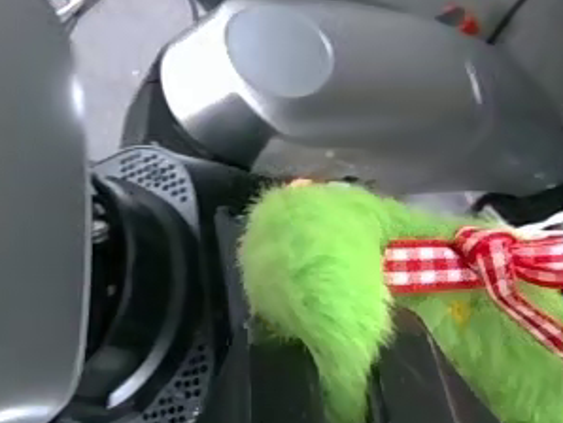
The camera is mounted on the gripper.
Query: Please compute the straight-line distance between the surface at x=291, y=355 and the surface at x=382, y=401. (Unit: inches)
Result: 0.4 inches.
Query: What's the camera's distance to the surface at x=446, y=227? (Unit: inches)
Result: 4.4 inches.
Query: Measure the surface at x=446, y=227 to the surface at x=375, y=405, straight line. (Unit: inches)
Result: 1.8 inches.
Query: Need to know if the surface at x=375, y=405 is further from the camera than the surface at x=416, y=235.
Result: No.
Query: Can you tell me which is farther away, the surface at x=229, y=102 or the surface at x=291, y=355?
Result: The surface at x=229, y=102.
Query: Need depth of the surface at x=382, y=401 from the camera. (Unit: inches)
Result: 2.9 inches.
Query: Range to the surface at x=473, y=416? (Unit: inches)
Result: 2.9 inches.
Query: Please give distance of the surface at x=473, y=416 from the surface at x=416, y=235. (Unit: inches)
Result: 1.4 inches.
